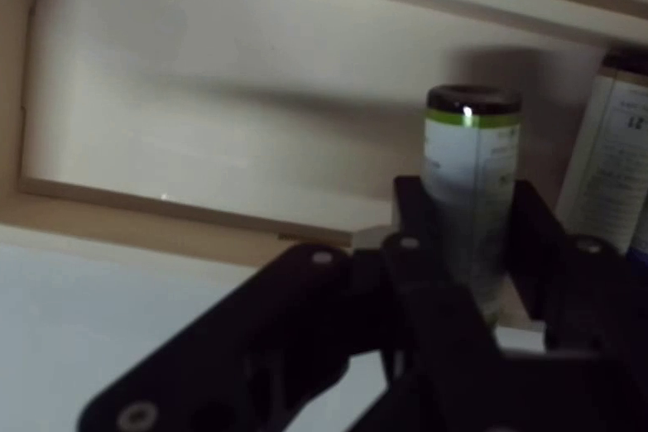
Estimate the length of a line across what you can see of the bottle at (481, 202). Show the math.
Actual size ≈ 2.0 cm
Edge pixels: (432, 199), (510, 205)
Apparent size = √((510 - 432)² + (205 - 199)²) = 78 px
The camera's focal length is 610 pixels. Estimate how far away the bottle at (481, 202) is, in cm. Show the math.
Distance from the camera = focal length × actual size / apparent size = 610 × 2.0 / 78 = 15.6 cm
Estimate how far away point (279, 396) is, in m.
0.104
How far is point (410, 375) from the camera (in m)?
0.092
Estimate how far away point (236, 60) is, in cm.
18.6
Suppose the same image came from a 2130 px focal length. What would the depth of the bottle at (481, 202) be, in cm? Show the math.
Distance from the camera = focal length × actual size / apparent size = 2130 × 2.0 / 78 = 54.6 cm
